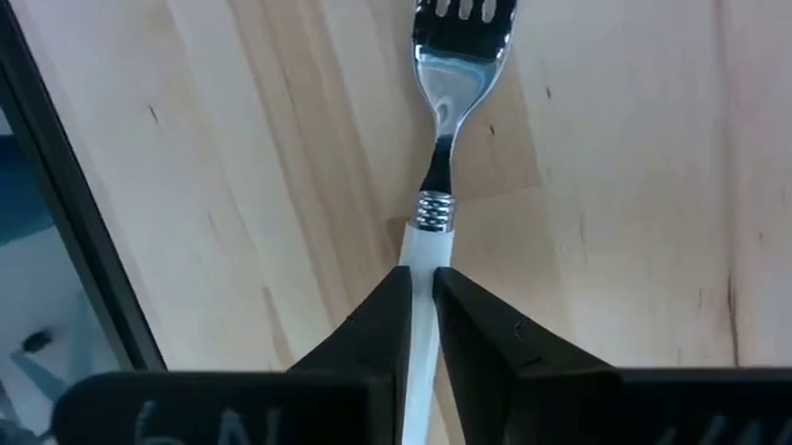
Would you say the end effector should go up or down, in its camera view, to point directly at the white-handled metal fork at (x=460, y=45)? Answer: Up, as the camera sees it.
Would you say the end effector should go up or down, in its camera view, to point directly at the handle at (x=427, y=246)? Answer: Up, as the camera sees it.
Which side of the fingers is the handle at (x=427, y=246) on, and how far over in centimeters? Answer: About 0.2 centimetres left, I think.
How far do I need to slide sideways to line up with the white-handled metal fork at (x=460, y=45) in centimeters? Answer: 0.4 centimetres right to line up with the white-handled metal fork at (x=460, y=45).
